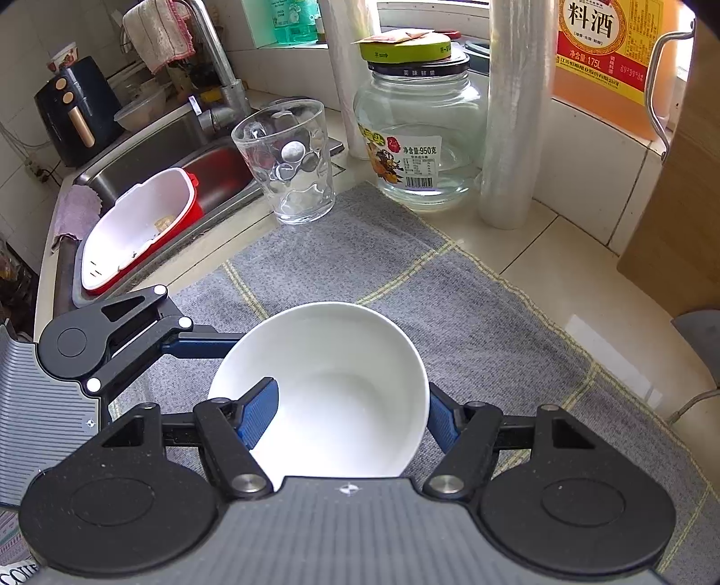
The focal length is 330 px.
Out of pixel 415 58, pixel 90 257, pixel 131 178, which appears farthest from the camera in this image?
pixel 131 178

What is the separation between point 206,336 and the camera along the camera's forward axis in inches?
6.51

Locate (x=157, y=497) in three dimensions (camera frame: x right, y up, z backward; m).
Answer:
(-0.035, -0.035, -0.047)

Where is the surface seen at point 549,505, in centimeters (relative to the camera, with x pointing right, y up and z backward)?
(3.6, -3.6, -4.5)

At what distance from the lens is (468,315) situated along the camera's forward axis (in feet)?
0.71

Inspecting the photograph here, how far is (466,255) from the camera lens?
248mm

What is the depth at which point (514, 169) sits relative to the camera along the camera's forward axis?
0.22 m

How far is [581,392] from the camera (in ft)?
0.56

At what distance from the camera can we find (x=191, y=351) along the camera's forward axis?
0.543 feet

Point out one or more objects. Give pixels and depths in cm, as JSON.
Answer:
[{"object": "grey mat", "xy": [473, 315], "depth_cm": 21.7}, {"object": "white bowl", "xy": [342, 383], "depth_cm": 16.1}]

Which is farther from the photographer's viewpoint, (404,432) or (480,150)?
(480,150)

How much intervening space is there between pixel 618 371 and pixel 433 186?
208mm

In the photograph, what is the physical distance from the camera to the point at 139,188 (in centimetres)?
43.8

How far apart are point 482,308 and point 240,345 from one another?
0.519 feet

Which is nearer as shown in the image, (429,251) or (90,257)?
(429,251)

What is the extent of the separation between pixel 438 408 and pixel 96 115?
3.391ft

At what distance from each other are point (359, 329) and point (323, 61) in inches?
17.35

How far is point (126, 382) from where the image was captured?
13.7 centimetres
